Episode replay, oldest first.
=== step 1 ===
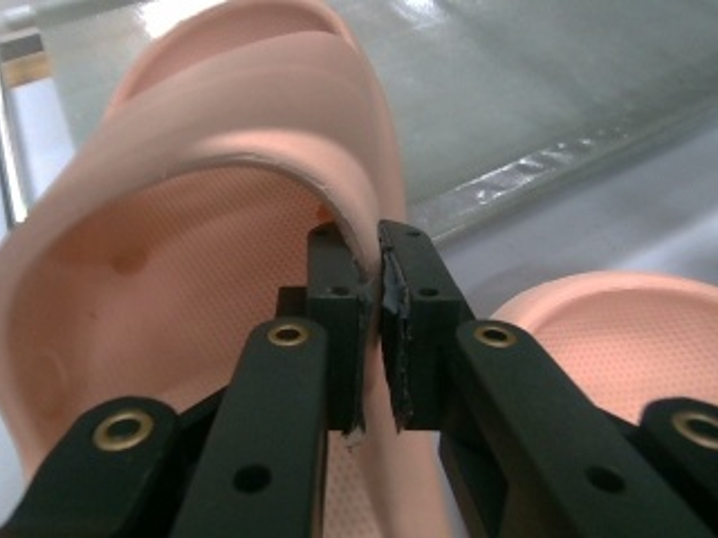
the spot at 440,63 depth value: 25.3 cm
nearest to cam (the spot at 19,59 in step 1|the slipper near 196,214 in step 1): the slipper near 196,214 in step 1
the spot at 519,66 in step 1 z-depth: 25.1 cm
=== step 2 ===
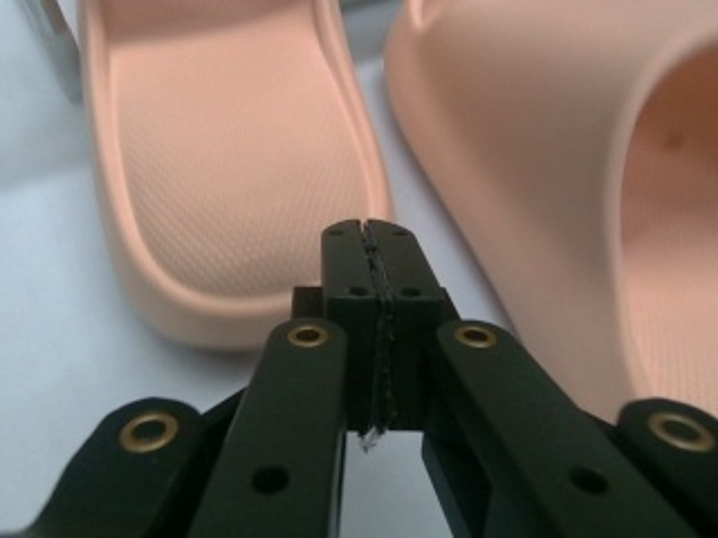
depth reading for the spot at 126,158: 15.6 cm
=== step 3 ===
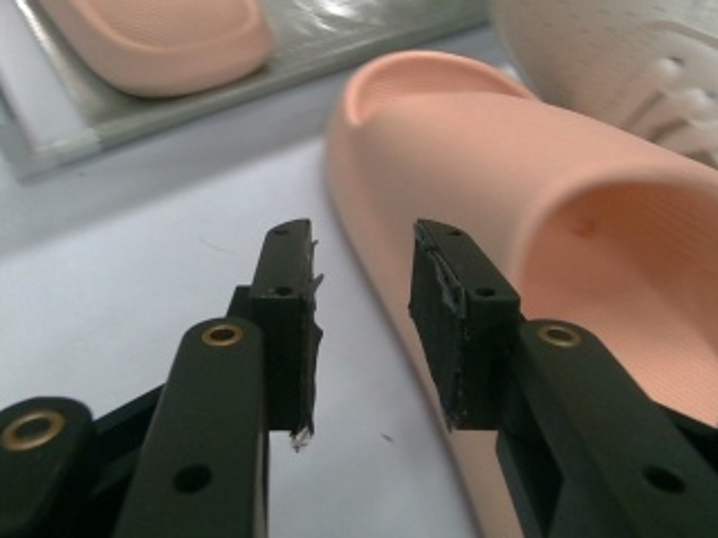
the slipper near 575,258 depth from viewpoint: 18.7 cm
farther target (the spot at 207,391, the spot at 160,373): the spot at 160,373
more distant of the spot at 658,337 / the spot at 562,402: the spot at 658,337
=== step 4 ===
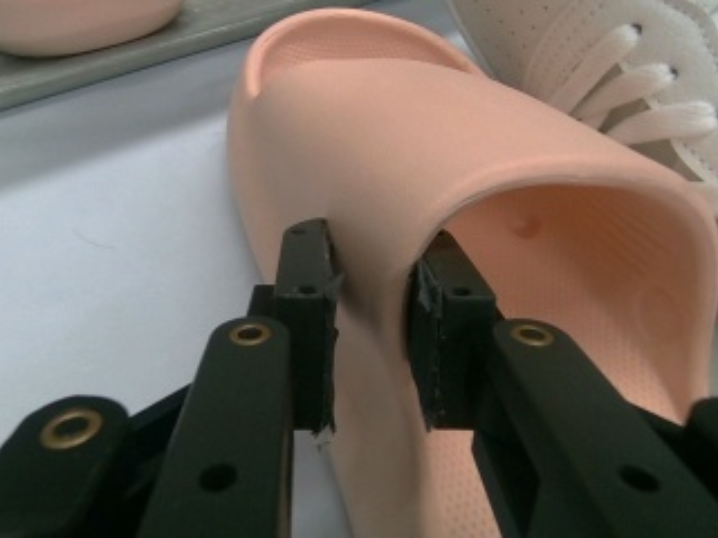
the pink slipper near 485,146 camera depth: 8.8 cm
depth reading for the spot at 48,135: 17.0 cm
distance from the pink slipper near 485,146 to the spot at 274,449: 6.3 cm
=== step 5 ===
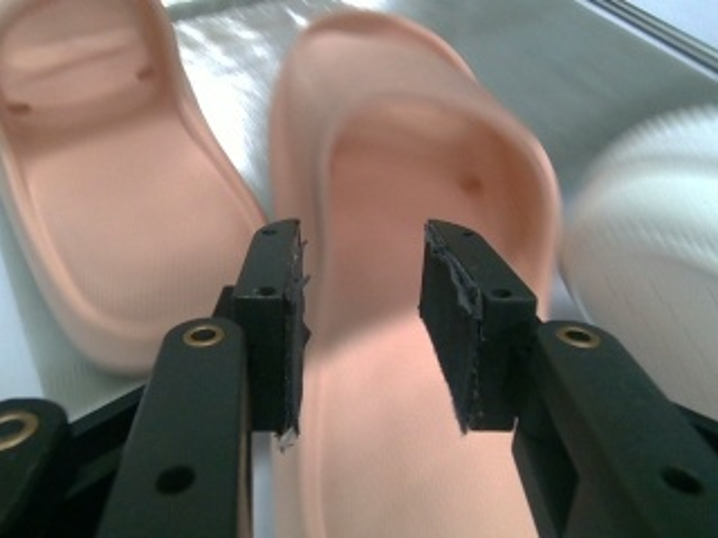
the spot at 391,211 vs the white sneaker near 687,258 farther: the spot at 391,211
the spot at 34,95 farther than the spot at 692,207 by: 9.4 cm
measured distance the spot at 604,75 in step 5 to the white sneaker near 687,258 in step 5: 24.8 cm
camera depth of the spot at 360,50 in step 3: 26.2 cm
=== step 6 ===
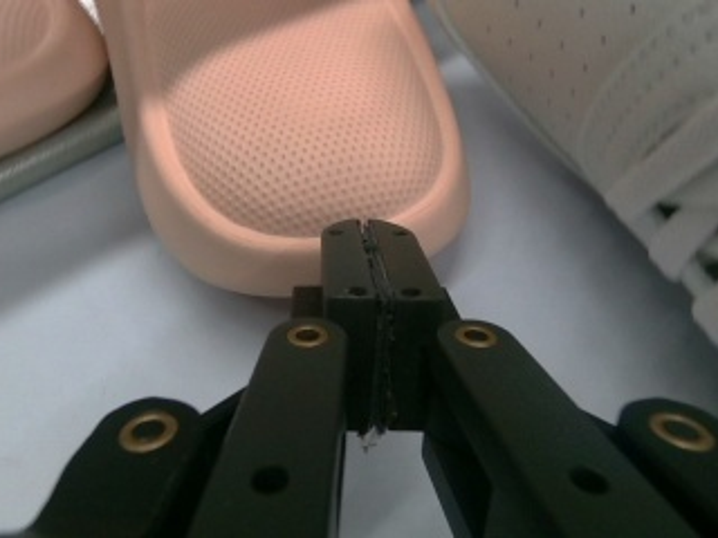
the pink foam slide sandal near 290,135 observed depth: 12.2 cm
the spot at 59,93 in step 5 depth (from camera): 23.5 cm
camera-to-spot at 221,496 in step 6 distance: 4.8 cm
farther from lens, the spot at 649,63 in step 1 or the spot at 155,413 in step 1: the spot at 649,63 in step 1
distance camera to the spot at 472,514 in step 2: 6.8 cm
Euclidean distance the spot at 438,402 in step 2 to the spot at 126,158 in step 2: 13.2 cm
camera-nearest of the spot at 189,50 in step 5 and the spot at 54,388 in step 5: the spot at 54,388 in step 5
